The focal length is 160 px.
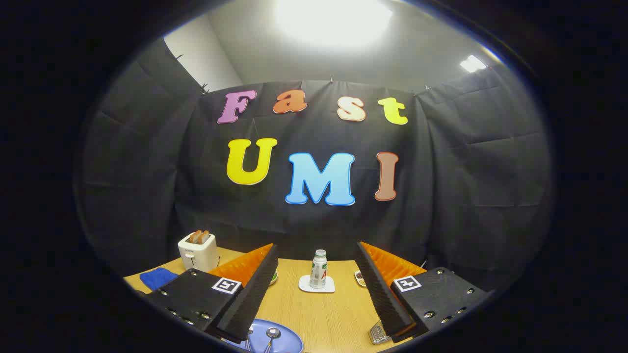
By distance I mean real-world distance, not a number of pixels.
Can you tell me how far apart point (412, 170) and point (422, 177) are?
0.075 metres

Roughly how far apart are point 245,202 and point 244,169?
0.207 m

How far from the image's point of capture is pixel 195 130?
0.821m

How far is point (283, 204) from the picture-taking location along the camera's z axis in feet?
2.605

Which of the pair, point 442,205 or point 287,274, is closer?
point 287,274

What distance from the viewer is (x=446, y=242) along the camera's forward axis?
600mm

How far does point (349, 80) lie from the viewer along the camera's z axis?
4.533 ft

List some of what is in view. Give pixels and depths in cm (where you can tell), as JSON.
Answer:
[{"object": "blue cloth", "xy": [158, 277]}, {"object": "metal spoon", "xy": [272, 335]}, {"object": "wire cutlery holder", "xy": [377, 333]}, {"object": "white toaster", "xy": [198, 251], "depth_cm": 41.2}, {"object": "wooden table", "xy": [324, 314]}, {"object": "fork", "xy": [248, 343]}]

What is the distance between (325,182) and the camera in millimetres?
801

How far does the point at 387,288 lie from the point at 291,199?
2.462 ft

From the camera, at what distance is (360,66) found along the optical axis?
1.153 metres

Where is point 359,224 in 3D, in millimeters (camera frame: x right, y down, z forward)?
(215, 245, 790)

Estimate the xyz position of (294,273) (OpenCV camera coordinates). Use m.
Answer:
(-0.106, 0.475, 0.618)

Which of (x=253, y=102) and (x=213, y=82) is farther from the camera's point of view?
(x=213, y=82)

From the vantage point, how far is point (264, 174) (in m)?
0.805

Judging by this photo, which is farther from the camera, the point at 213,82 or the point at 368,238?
the point at 213,82

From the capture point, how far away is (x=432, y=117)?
2.547 feet

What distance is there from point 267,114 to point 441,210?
1175 mm
